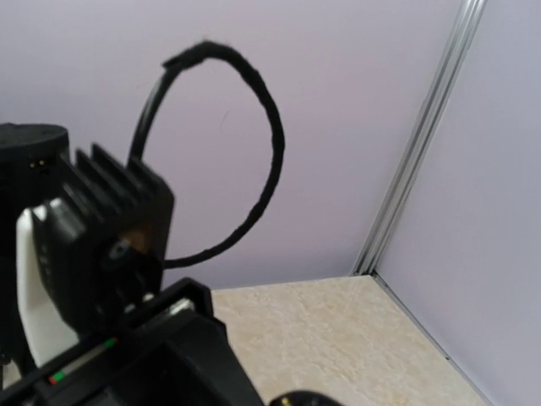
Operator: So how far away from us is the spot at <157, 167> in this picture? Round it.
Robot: It's about 63 cm away.
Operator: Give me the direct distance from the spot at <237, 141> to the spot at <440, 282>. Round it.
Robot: ~48 cm
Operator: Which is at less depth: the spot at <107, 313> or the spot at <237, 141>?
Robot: The spot at <107, 313> is closer to the camera.
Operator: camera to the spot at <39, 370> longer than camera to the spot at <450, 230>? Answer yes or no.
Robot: no
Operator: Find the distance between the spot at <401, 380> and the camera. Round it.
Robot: Estimated at 66 cm.
